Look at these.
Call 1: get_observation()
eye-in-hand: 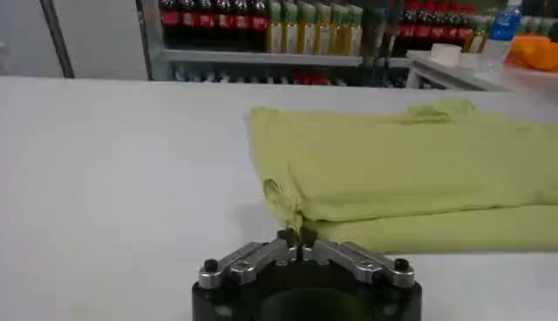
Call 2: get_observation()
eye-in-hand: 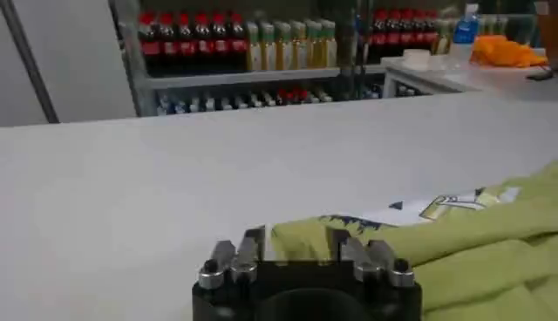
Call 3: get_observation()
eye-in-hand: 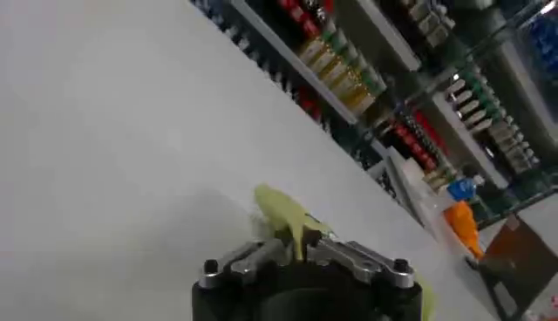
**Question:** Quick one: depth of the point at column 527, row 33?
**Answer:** Around 127.1 centimetres.

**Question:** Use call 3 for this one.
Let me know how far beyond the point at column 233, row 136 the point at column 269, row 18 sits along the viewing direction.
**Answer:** Close to 83.4 centimetres.

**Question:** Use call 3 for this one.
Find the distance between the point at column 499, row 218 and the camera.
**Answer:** Maybe 169.1 centimetres.

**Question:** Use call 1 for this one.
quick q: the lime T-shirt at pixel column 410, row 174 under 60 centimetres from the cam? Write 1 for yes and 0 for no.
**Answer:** 1

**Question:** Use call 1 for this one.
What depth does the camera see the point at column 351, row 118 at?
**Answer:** I'd estimate 46.0 centimetres.

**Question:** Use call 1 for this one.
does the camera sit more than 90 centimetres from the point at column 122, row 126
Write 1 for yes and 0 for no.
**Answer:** 0

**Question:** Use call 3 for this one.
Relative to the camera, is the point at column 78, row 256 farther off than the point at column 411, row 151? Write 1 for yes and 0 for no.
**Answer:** 0

